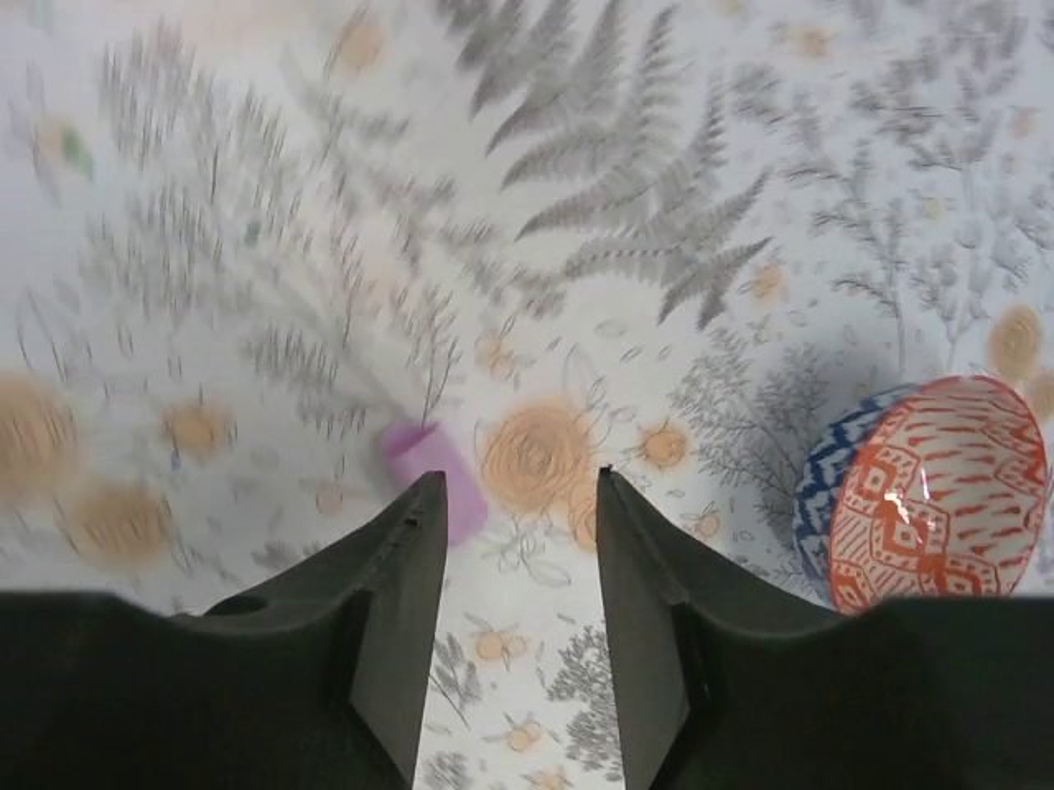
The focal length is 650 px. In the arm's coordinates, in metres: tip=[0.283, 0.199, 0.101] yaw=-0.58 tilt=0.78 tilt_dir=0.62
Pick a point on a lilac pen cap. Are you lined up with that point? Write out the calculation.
Lilac pen cap: pixel (415, 451)
Going straight down, the gripper lands at: (443, 423)
Offset right in the image ≈ -0.010 m
Offset up in the image ≈ -0.010 m
Image right, in the arm's axes = (cos(yaw), sin(yaw)) = (cos(-0.58), sin(-0.58)) = (0.836, -0.548)
Image up, in the arm's axes = (-sin(yaw), cos(yaw)) = (0.548, 0.836)
Move = offset right × image right + offset up × image up = -0.010 × (0.836, -0.548) + (-0.010) × (0.548, 0.836) = (-0.014, -0.003) m
New position = tip + move = (0.283, 0.199) + (-0.014, -0.003) = (0.269, 0.196) m
Length of the move = √((-0.014)² + (-0.003)²) = 0.014 m
Lined up (within 0.02 m)? 0.014 < 0.02, so yes
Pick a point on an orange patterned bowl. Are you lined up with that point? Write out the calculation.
Orange patterned bowl: pixel (939, 511)
Going straight down, the gripper lands at: (443, 423)
Offset right in the image ≈ 0.220 m
Offset up in the image ≈ -0.049 m
Image right, in the arm's axes = (cos(yaw), sin(yaw)) = (cos(-0.58), sin(-0.58)) = (0.836, -0.548)
Image up, in the arm's axes = (-sin(yaw), cos(yaw)) = (0.548, 0.836)
Move = offset right × image right + offset up × image up = 0.220 × (0.836, -0.548) + (-0.049) × (0.548, 0.836) = (0.157, -0.162) m
New position = tip + move = (0.283, 0.199) + (0.157, -0.162) = (0.440, 0.037) m
Length of the move = √(0.157² + (-0.162)²) = 0.226 m
Lined up (within 0.02 m)? 0.226 ≥ 0.02, so no
